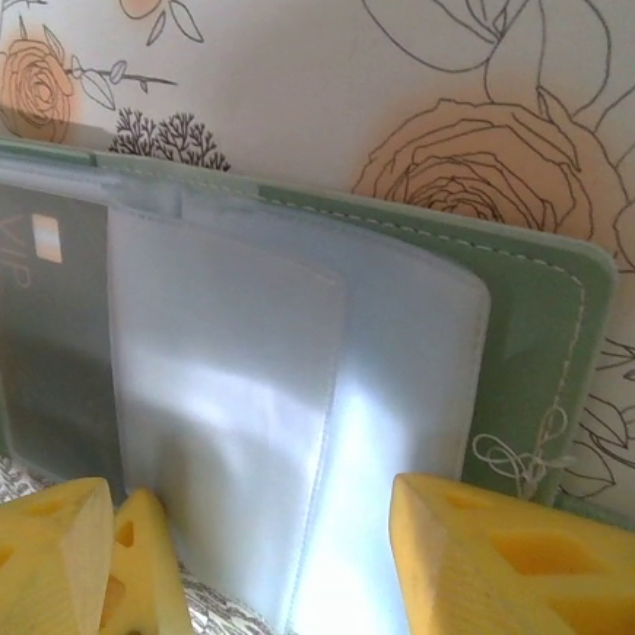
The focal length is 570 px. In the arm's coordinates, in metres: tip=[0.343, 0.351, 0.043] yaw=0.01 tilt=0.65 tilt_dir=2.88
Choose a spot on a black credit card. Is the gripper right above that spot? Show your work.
Black credit card: pixel (41, 240)
Going straight down, the gripper lands at: (310, 449)
Error right in the image ≈ -0.071 m
Error up in the image ≈ 0.034 m
Image right, in the arm's axes = (cos(yaw), sin(yaw)) = (cos(0.01), sin(0.01)) = (1.000, 0.010)
Image up, in the arm's axes = (-sin(yaw), cos(yaw)) = (-0.010, 1.000)
Move = error right × image right + error up × image up = -0.071 × (1.000, 0.010) + 0.034 × (-0.010, 1.000) = (-0.071, 0.033) m
Target = tip + move = (0.343, 0.351) + (-0.071, 0.033) = (0.272, 0.384) m
Distance to move = √((-0.071)² + 0.033²) = 0.078 m
Lined up (within 0.02 m)? 0.078 ≥ 0.02, so no
